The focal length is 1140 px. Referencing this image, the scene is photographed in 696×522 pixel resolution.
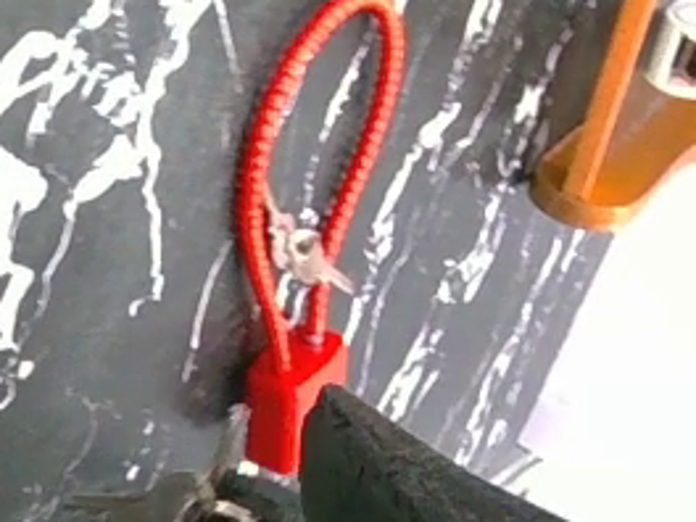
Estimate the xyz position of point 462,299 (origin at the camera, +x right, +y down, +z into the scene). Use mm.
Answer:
(43, 16, 487)

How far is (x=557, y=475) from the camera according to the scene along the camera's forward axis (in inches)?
30.97

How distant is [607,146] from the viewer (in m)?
0.464

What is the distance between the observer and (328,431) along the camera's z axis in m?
0.136

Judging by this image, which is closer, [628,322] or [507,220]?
[507,220]

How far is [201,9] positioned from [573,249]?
415mm

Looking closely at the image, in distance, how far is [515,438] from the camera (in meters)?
0.725

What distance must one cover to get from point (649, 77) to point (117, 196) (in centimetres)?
29.6

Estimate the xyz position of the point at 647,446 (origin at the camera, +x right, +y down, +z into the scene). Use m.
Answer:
(0.176, 0.114, 0.756)

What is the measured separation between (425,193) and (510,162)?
0.073 meters

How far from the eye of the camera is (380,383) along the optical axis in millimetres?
443

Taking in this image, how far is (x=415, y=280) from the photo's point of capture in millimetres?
421

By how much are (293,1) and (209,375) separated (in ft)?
0.341

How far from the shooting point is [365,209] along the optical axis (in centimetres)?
35.1

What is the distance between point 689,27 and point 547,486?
0.406 metres

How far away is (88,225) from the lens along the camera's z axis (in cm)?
22.6

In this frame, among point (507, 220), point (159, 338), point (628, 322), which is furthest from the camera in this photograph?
point (628, 322)

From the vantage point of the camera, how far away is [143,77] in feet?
0.723

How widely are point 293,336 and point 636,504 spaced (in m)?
0.487

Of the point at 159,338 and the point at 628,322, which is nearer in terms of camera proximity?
the point at 159,338

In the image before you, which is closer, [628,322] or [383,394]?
[383,394]

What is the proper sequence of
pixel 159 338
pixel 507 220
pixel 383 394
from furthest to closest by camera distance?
pixel 507 220 > pixel 383 394 > pixel 159 338

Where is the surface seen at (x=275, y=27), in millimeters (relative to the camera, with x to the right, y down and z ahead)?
(-17, -52, 257)
